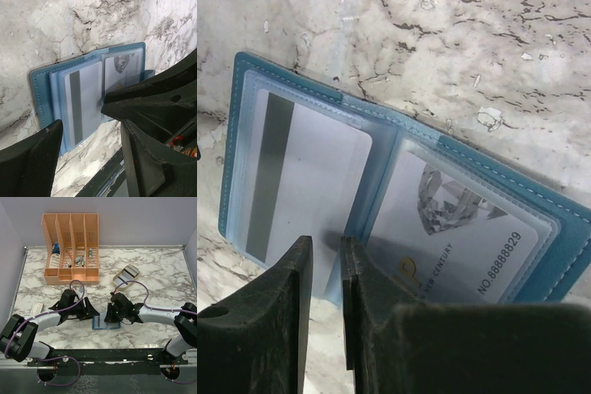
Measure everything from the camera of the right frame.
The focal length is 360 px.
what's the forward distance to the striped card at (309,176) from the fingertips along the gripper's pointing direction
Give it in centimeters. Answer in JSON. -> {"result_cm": 2.1}
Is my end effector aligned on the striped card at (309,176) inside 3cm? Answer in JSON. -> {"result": true}
